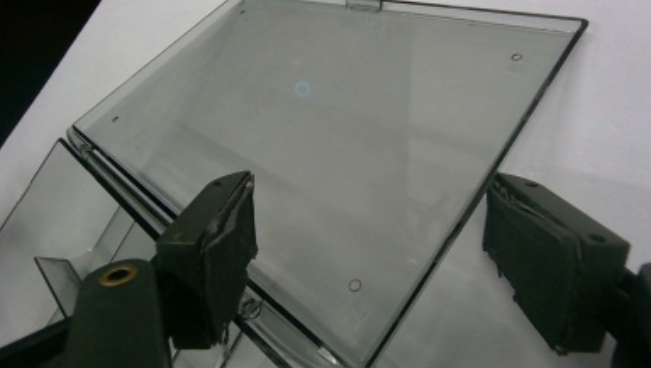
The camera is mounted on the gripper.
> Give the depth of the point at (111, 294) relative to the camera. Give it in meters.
Its depth is about 0.062 m.
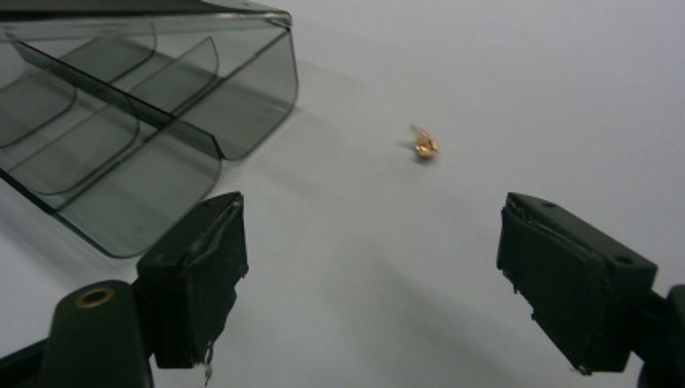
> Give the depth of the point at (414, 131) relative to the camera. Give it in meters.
Its depth is about 0.183 m.
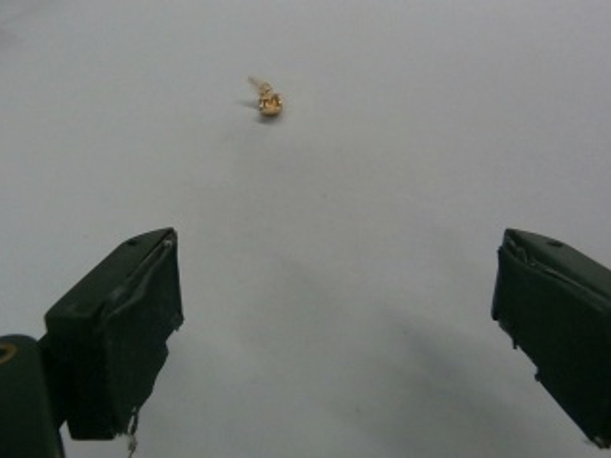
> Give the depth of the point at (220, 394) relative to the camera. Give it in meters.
Its depth is about 0.116 m.
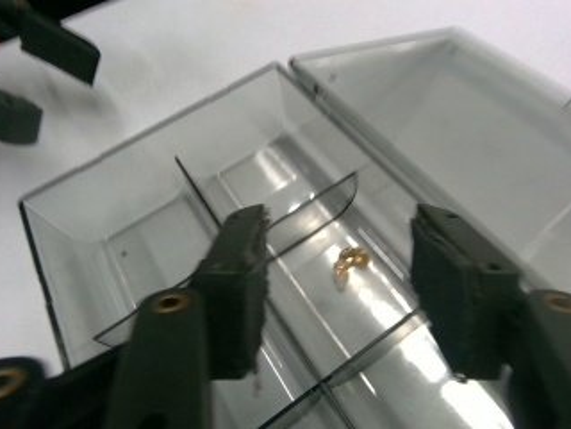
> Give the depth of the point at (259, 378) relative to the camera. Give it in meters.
Its depth is about 0.147 m.
